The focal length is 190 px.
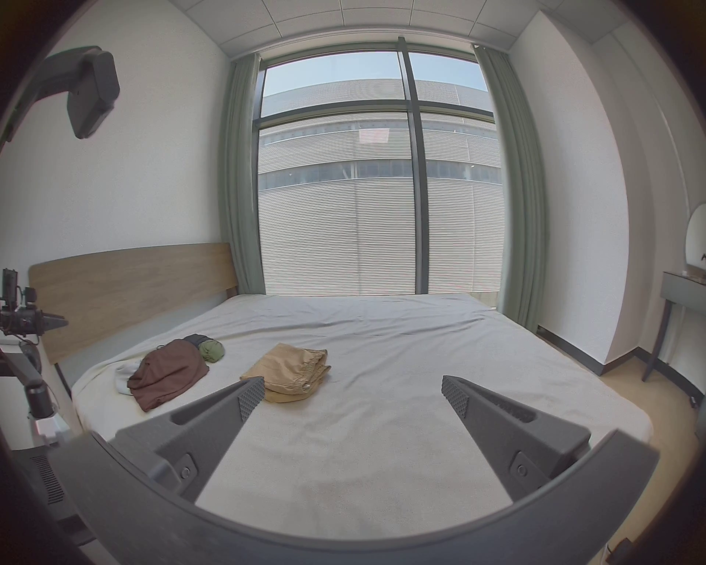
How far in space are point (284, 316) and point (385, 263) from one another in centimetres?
91.8

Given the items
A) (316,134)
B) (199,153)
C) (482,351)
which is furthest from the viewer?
(316,134)

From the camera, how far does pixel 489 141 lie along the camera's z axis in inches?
47.93

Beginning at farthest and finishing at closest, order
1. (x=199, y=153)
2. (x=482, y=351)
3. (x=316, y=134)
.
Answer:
(x=316, y=134) > (x=199, y=153) > (x=482, y=351)

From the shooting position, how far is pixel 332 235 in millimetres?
1573

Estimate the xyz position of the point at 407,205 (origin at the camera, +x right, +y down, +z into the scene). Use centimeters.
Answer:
(45.9, -64.5, 148.8)

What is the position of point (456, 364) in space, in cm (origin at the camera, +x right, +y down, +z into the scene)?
(35.4, 27.6, 56.8)

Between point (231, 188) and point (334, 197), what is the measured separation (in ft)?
2.91

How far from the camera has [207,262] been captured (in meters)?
1.24

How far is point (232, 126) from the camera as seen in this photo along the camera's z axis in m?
1.21

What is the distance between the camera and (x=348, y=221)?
5.069 ft

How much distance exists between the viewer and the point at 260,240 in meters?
1.62

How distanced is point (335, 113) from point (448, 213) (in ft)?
4.36

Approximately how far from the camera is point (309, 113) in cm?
133.3

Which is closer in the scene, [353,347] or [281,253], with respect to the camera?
[353,347]

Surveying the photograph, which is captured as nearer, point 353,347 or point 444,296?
point 353,347

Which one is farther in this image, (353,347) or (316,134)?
(316,134)

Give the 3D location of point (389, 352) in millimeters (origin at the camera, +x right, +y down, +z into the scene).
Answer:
(137, 260, 682)

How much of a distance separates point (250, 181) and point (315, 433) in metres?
1.75

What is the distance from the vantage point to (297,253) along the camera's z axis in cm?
161.8

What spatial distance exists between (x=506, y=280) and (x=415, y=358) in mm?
1232

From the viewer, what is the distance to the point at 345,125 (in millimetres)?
1391

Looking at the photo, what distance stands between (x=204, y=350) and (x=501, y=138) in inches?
93.43
